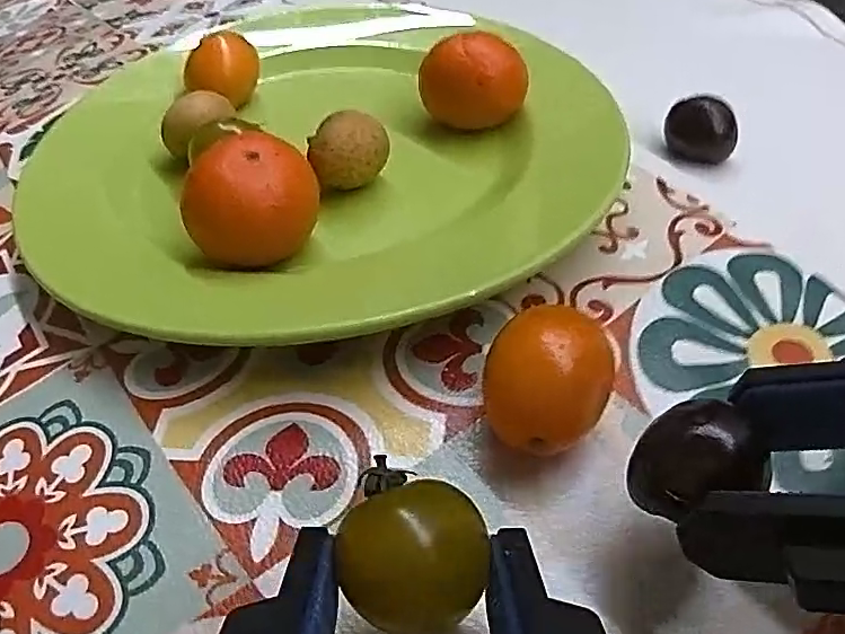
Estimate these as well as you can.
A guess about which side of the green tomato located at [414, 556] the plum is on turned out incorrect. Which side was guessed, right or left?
left
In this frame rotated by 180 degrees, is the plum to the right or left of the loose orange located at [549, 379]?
left
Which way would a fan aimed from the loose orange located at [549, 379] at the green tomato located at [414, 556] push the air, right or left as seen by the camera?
left
